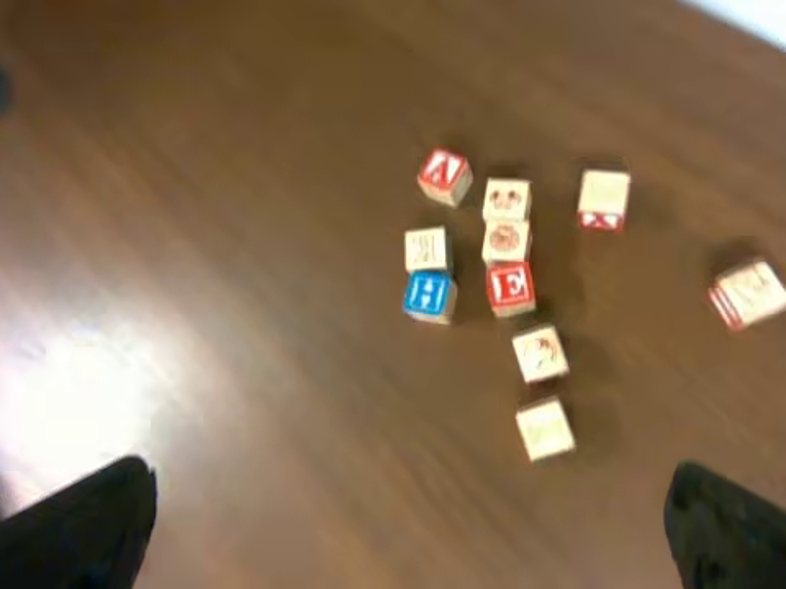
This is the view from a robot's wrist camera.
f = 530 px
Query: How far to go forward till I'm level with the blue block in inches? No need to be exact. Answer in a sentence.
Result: The forward distance from the fingertips along the tool axis to the blue block is 11in.
